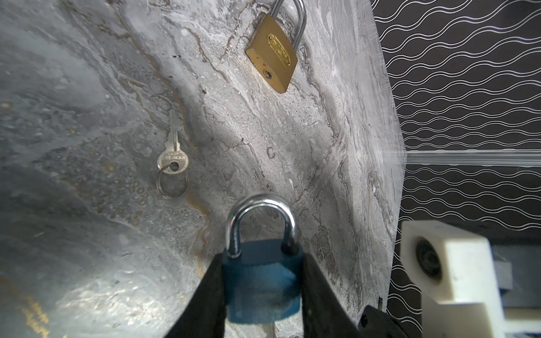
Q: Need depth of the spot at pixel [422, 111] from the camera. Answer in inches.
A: 24.7 in
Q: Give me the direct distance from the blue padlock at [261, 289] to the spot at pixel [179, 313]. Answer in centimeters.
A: 10.2 cm
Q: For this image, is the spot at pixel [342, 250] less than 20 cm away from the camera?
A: No
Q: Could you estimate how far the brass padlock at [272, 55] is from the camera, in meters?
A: 0.184 m
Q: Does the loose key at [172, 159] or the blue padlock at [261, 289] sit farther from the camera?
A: The loose key
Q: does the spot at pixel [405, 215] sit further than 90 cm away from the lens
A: No
